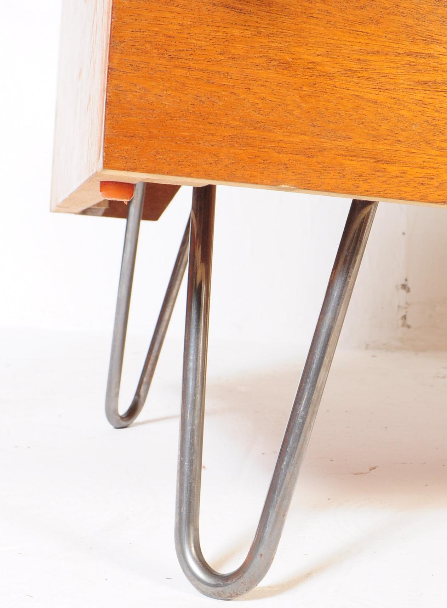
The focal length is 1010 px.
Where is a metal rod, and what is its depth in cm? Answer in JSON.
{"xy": [297, 414], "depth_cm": 48.0}
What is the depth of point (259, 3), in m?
0.411
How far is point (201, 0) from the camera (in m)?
0.407
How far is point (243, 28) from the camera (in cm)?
41.0
